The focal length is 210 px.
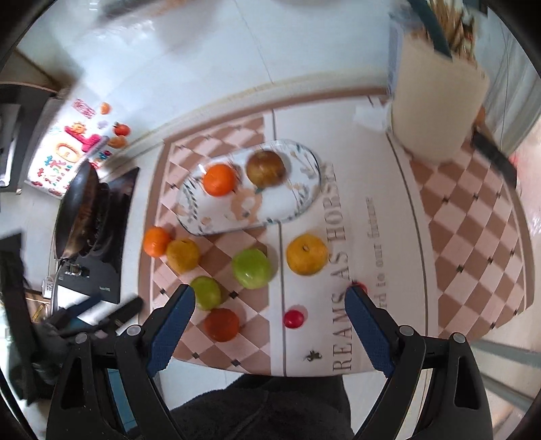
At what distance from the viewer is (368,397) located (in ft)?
2.476

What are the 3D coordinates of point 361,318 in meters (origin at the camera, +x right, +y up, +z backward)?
(0.045, -0.043, -0.089)

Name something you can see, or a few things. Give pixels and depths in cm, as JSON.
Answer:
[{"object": "plate", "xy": [297, 199], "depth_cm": 33.3}, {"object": "orange", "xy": [219, 180], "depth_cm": 33.9}, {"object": "small red fruit", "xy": [293, 318], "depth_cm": 27.3}]

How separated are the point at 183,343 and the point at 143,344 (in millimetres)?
333

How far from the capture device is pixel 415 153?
0.292 metres

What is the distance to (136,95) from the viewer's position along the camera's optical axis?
0.353m

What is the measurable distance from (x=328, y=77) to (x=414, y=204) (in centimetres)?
32.6

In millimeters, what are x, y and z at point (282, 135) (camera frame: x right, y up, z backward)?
(25, 190, -393)

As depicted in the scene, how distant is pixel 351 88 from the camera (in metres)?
0.381

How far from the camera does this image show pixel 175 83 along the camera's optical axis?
1.154ft

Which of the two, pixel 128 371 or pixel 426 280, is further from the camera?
pixel 426 280

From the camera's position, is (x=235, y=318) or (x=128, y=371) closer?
(x=128, y=371)

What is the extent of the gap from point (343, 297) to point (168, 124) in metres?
0.579

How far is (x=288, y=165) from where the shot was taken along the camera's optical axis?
0.357 meters

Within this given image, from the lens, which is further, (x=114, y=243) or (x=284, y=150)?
(x=114, y=243)

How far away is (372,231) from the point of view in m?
0.293

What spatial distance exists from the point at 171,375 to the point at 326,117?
1698mm

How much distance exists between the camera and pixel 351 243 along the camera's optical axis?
29.8 centimetres
